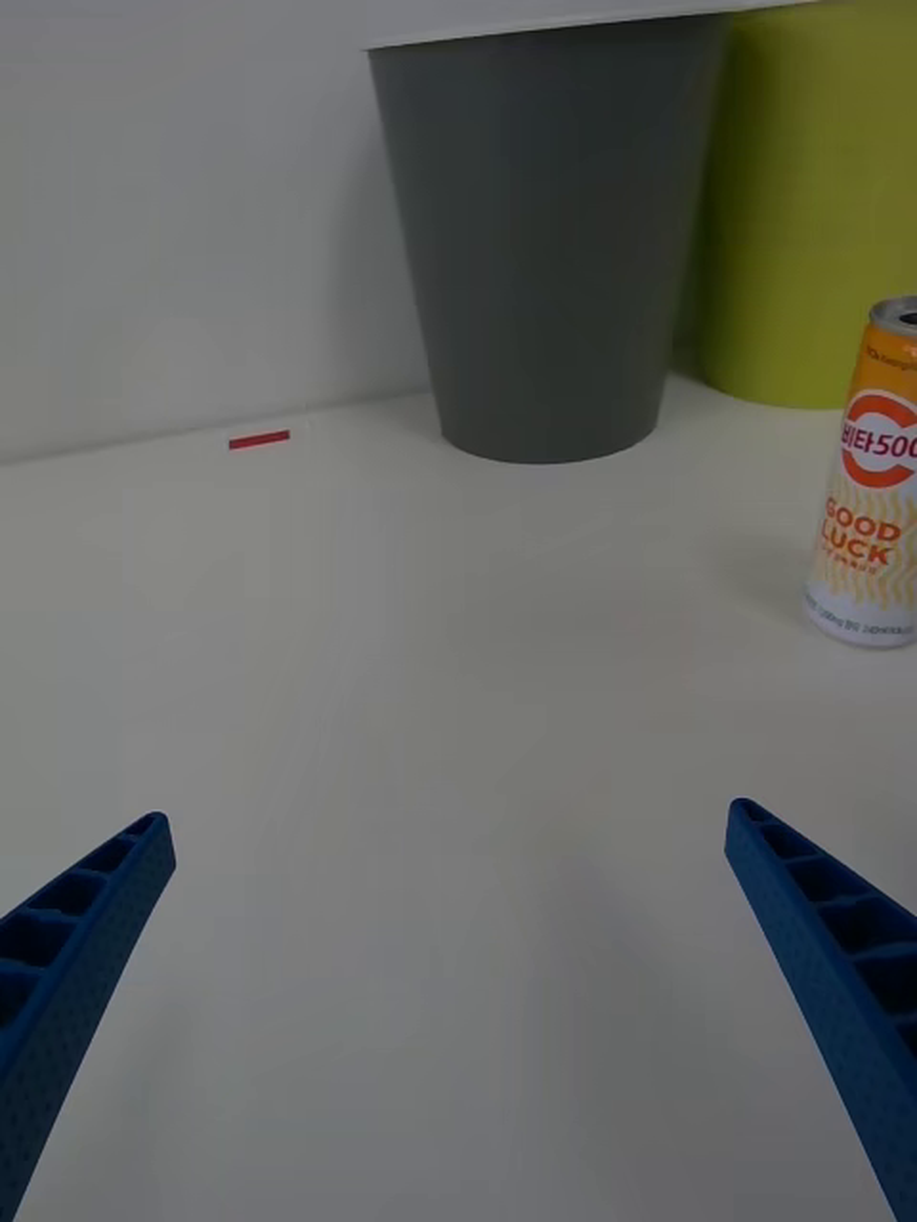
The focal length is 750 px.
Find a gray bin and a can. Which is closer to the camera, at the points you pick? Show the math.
Gray bin: pixel (545, 218), depth ≈ 39.5 cm
Can: pixel (864, 566), depth ≈ 29.9 cm
Comparison: 29.9 < 39.5
Answer: can
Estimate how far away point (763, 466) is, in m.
0.464
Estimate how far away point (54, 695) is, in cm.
33.8
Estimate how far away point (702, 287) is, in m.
0.556
